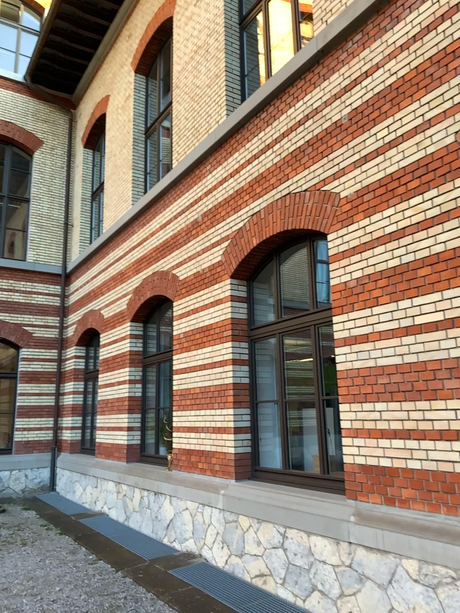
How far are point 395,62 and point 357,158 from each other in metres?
0.82

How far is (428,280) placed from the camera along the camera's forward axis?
3.79 m

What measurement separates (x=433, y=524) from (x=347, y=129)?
334 centimetres

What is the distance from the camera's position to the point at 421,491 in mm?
3674

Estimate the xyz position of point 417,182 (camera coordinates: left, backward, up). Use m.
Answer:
(-1.46, -3.97, 0.92)

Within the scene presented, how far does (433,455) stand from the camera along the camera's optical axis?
361 centimetres

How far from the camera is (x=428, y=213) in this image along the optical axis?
385cm

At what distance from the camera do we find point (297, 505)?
4.61 meters

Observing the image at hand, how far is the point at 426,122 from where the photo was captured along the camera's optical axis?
12.9ft

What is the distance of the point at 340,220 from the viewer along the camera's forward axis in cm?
463

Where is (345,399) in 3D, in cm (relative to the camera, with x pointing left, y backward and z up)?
(-99, -436, -86)

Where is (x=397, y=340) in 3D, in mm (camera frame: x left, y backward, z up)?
(-1311, -3957, -312)

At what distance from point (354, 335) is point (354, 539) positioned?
1615 mm

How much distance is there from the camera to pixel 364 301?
14.1 feet

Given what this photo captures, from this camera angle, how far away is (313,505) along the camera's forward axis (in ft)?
14.7
